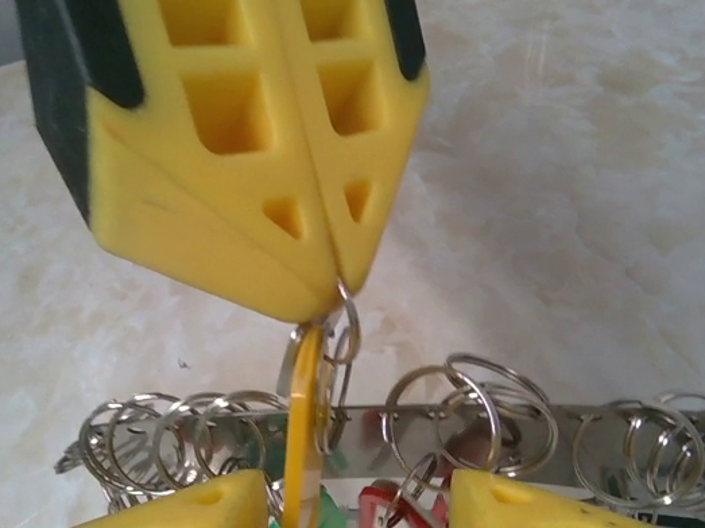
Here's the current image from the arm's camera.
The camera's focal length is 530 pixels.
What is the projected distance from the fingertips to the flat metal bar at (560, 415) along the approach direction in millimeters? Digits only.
24

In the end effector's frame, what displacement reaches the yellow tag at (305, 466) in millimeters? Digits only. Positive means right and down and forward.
[-8, -14, -7]

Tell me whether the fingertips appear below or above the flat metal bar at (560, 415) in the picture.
below

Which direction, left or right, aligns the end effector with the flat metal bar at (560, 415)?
right

